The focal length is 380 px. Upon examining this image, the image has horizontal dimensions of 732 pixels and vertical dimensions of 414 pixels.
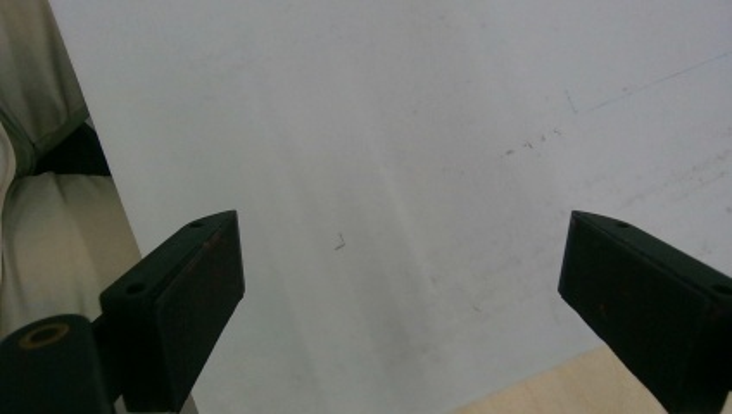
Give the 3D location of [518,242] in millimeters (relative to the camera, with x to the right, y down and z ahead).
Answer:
(82, 19, 200)

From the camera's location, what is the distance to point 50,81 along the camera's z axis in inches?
13.81

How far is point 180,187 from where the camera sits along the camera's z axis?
0.200m

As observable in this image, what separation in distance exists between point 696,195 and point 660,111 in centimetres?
5.1

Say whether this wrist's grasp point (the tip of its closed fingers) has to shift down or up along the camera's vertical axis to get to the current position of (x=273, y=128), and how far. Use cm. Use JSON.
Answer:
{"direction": "up", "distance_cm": 4.9}

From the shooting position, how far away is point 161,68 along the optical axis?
0.206 meters

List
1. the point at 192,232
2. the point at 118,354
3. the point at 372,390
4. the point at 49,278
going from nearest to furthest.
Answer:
the point at 118,354
the point at 192,232
the point at 372,390
the point at 49,278

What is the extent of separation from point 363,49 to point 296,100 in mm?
48

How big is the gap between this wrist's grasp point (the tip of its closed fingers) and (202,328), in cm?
5.8

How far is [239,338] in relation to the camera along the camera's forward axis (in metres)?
0.192

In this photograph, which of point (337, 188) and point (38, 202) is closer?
point (337, 188)

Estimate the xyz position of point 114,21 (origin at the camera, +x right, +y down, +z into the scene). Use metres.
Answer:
(-0.140, -0.104, 0.208)

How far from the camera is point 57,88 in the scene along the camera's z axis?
0.356 m

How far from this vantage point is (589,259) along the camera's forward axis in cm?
8.9

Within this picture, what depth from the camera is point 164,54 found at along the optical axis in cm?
20.7

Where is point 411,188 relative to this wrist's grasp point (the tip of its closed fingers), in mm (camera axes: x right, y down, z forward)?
(16, -16, 89)

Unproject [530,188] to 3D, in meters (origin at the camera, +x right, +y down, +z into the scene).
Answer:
(0.090, -0.010, 0.203)

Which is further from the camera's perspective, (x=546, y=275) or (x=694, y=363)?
(x=546, y=275)

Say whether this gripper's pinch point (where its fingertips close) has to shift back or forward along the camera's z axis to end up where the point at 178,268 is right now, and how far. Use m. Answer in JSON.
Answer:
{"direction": "back", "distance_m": 0.042}

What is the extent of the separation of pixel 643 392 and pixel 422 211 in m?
0.149

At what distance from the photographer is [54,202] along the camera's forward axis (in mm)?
331

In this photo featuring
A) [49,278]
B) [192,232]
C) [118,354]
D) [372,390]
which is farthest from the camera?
[49,278]

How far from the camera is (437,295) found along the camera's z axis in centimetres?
19.6

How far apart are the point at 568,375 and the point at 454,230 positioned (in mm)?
95

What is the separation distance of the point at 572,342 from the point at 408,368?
0.286 feet

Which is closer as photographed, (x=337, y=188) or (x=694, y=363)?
(x=694, y=363)

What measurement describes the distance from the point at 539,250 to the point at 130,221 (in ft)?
0.716
